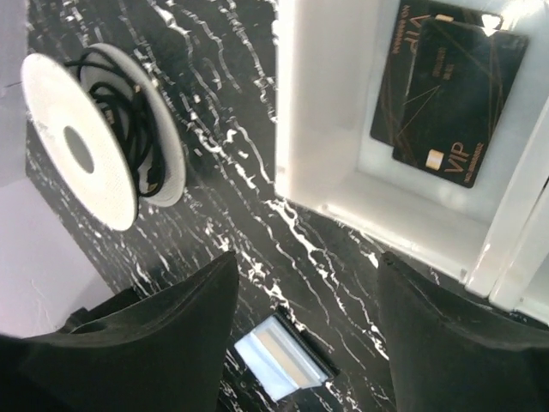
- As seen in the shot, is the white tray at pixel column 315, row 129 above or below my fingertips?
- Above.
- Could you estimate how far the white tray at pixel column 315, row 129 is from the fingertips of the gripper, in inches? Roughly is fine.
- 3 inches.
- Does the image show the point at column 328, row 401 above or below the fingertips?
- Below.
